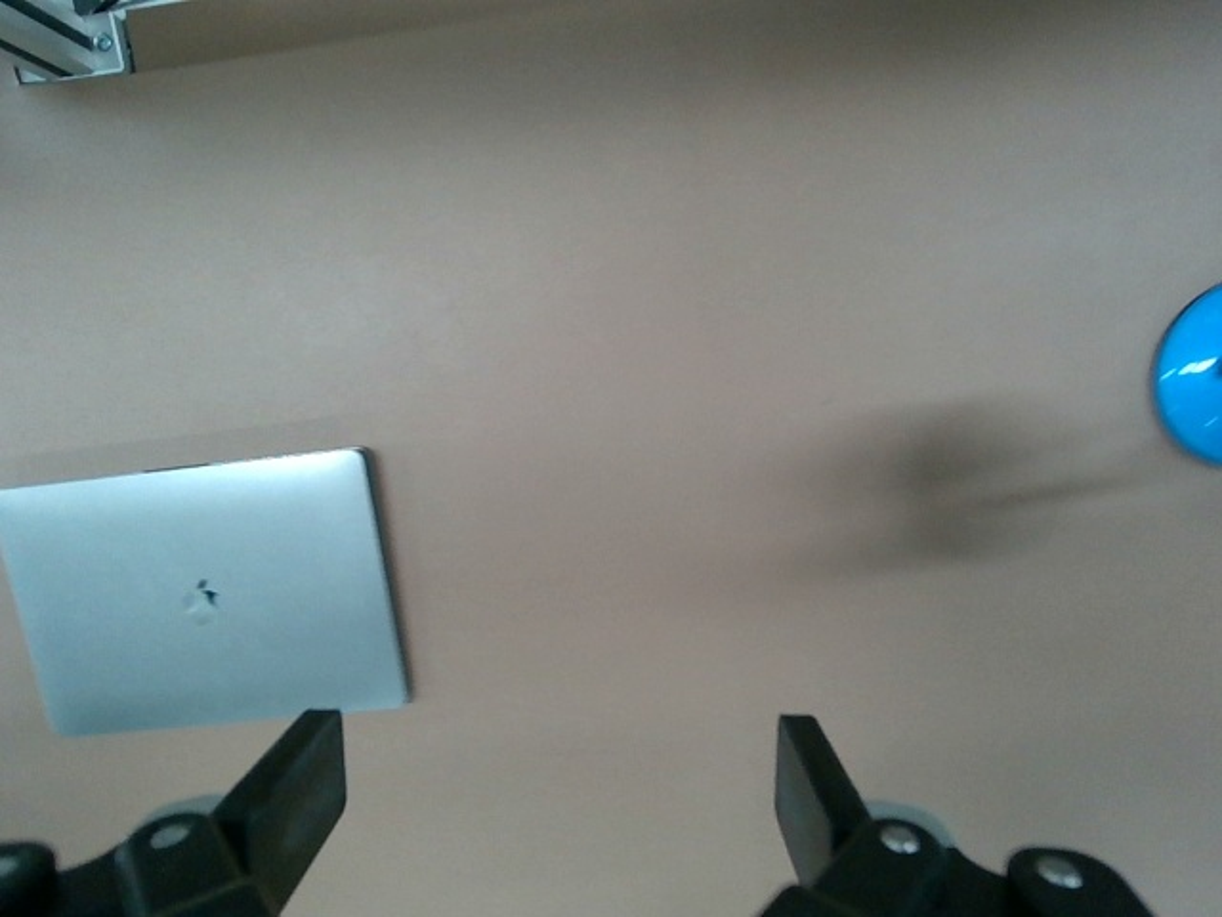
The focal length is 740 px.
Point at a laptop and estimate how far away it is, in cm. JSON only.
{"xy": [205, 593], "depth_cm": 58.2}
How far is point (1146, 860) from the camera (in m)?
0.595
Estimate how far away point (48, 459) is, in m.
0.580
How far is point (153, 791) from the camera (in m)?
0.615
